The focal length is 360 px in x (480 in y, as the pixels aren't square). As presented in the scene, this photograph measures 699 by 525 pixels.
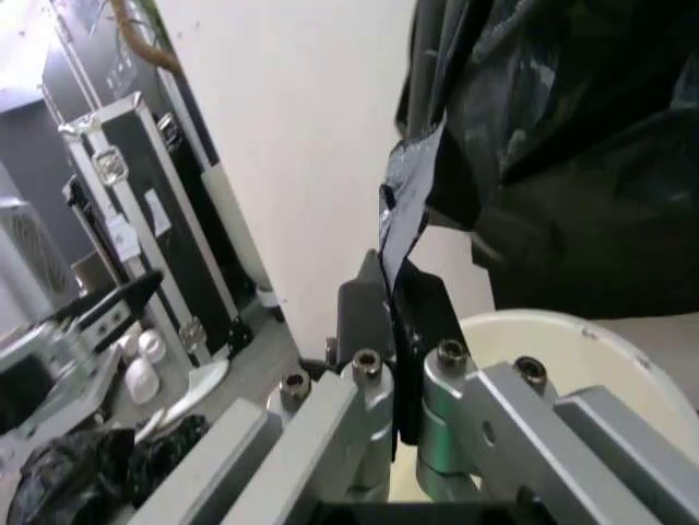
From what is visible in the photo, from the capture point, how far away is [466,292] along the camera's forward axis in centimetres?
49.8

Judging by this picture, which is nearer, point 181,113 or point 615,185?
point 615,185

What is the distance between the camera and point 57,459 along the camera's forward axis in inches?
33.92

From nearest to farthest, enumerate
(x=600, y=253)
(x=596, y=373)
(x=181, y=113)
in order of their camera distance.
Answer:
(x=596, y=373)
(x=600, y=253)
(x=181, y=113)

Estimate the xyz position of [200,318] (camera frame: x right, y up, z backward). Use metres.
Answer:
(-0.500, -0.139, -1.212)

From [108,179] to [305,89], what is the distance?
80.1 centimetres

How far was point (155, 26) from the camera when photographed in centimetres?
114.9

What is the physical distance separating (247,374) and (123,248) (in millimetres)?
471

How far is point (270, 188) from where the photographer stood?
724 mm

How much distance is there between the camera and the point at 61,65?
1.823m

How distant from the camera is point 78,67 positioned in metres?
1.720

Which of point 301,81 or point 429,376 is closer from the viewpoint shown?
point 429,376

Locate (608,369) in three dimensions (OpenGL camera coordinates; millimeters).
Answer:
(184, -55, -245)

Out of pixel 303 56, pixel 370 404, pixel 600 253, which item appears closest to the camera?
pixel 370 404

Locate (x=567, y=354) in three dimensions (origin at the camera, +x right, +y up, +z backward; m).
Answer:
(0.172, -0.052, -0.272)

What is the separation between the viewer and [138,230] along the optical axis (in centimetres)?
109.4

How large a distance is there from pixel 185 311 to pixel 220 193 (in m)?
0.320

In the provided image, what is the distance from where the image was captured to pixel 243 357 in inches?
47.58

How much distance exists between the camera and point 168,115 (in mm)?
1427

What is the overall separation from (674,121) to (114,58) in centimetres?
184.9

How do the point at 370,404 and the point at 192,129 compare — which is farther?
the point at 192,129

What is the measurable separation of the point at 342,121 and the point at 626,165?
1.168ft

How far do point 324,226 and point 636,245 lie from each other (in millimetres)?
453
